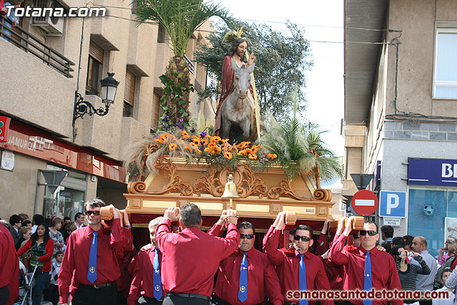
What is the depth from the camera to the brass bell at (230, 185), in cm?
703.9
